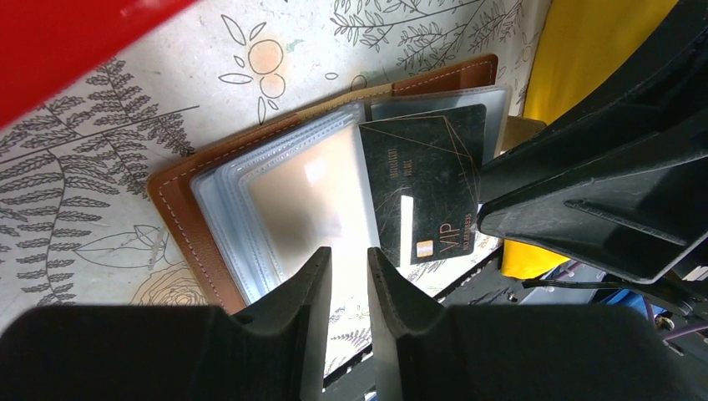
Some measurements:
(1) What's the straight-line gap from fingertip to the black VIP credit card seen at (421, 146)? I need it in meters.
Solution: 0.053 meters
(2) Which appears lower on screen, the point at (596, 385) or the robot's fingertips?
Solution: the point at (596, 385)
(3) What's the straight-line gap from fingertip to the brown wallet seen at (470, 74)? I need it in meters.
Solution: 0.106 meters
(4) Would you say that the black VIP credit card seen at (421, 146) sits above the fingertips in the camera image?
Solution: yes
